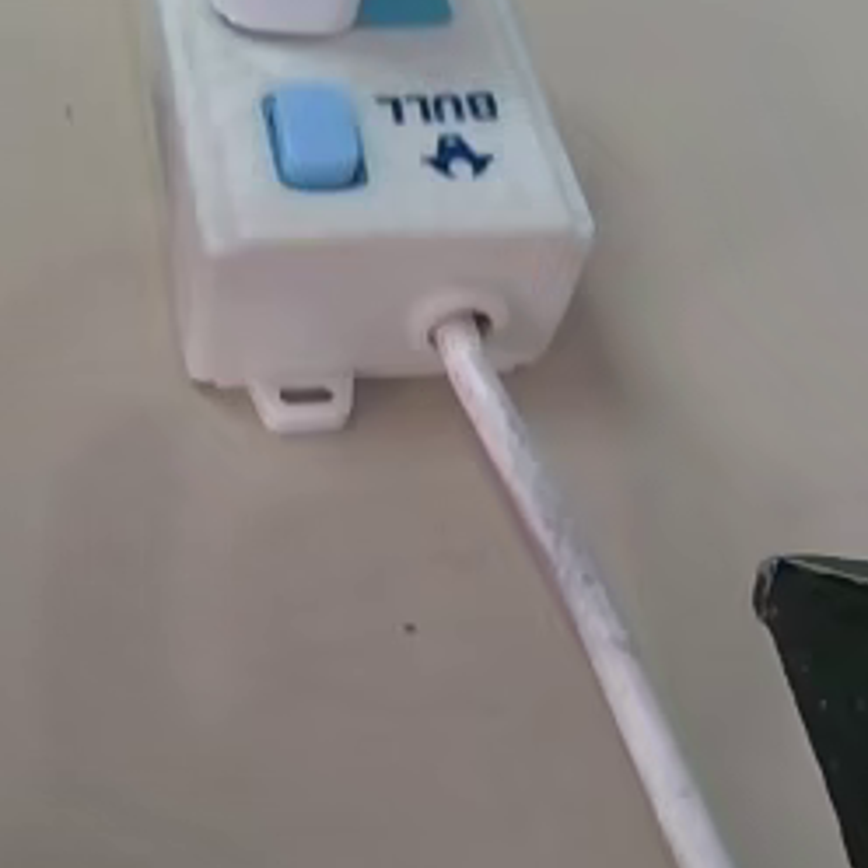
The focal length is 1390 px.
A gripper closing on the blue switch needs an opening of about 0.5 inches.
